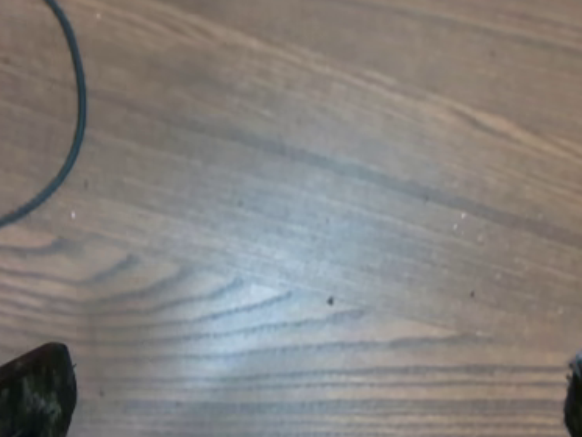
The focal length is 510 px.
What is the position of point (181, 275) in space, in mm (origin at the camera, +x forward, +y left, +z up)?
(301, 62, -33)

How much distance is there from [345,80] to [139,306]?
0.198 metres

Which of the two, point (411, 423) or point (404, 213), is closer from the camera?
point (411, 423)

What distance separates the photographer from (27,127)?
29.8 centimetres

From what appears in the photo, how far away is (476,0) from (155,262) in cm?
31.5

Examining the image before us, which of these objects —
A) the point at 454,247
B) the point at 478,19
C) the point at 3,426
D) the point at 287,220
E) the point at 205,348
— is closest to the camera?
the point at 3,426

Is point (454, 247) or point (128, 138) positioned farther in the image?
point (454, 247)

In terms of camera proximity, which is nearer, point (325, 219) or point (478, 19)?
point (325, 219)

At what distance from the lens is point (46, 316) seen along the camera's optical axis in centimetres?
28.2

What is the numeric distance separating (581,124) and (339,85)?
0.204 metres

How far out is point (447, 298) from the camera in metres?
0.333

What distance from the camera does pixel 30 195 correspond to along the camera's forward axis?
0.956 feet

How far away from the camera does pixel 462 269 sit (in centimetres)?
34.0

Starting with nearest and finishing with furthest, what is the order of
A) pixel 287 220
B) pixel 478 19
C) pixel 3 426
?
pixel 3 426, pixel 287 220, pixel 478 19

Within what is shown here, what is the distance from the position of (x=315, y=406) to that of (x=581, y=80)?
331mm

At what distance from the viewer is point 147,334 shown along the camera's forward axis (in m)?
0.291

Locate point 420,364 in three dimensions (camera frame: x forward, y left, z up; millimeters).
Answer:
(321, -83, -93)

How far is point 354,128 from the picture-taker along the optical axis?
34.3 cm

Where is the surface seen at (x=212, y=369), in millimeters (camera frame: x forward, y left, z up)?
(295, 43, -85)

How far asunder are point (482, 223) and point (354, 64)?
0.474 ft

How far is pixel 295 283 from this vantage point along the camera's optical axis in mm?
314

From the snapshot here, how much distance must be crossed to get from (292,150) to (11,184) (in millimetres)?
162

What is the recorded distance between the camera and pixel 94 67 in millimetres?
313
